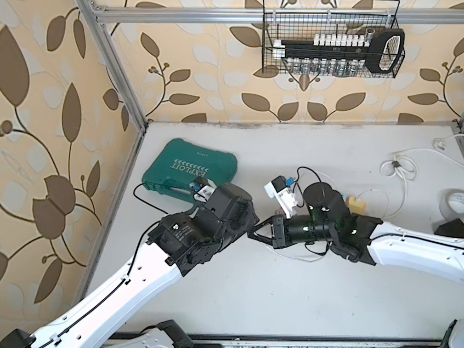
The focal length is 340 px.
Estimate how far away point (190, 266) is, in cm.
49.3
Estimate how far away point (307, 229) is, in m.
0.672
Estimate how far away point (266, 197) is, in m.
0.721
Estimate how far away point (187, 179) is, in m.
1.023
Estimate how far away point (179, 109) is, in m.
1.220
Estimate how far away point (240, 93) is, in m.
1.168
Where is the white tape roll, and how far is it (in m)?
(454, 203), 1.008 m
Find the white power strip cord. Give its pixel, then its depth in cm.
(462, 147), 118.1 cm
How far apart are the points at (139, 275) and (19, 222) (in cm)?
43.3
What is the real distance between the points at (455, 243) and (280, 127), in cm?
80.5
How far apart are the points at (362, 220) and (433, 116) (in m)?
0.756
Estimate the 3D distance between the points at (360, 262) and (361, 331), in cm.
28.7
